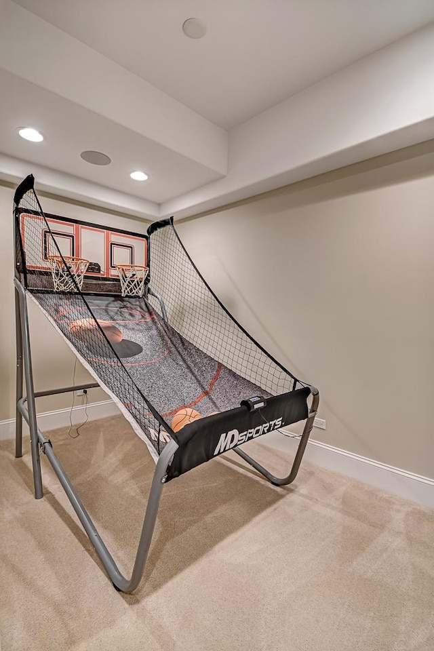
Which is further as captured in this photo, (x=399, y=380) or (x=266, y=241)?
(x=266, y=241)

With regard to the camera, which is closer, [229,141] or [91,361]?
[91,361]

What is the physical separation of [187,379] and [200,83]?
2164 mm

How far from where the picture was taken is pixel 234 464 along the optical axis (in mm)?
2611

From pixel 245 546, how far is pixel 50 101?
2.85m

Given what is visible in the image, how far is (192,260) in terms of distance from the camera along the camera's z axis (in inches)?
144

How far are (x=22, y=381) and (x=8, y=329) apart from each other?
760 millimetres

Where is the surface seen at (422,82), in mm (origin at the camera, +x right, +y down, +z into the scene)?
(1198, -1415, 1869)

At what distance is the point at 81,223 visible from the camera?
8.97ft

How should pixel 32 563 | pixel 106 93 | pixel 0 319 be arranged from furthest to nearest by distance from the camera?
1. pixel 0 319
2. pixel 106 93
3. pixel 32 563

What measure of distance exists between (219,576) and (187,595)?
178 millimetres

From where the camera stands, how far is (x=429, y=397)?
6.91 ft

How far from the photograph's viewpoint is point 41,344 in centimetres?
321

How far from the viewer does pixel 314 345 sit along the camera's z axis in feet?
8.80

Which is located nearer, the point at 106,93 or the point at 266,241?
the point at 106,93

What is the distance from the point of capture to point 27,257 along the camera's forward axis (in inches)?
110

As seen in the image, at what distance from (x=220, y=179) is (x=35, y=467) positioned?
2806 mm

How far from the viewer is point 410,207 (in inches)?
84.8

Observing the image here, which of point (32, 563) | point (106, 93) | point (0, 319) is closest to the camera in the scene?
point (32, 563)

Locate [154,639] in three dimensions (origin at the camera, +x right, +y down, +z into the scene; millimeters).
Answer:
(-236, 1180, 1209)

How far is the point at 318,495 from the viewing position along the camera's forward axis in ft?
7.15

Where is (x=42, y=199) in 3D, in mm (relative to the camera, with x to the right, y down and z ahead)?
(-1685, -1214, 3100)

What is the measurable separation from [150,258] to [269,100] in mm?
2123
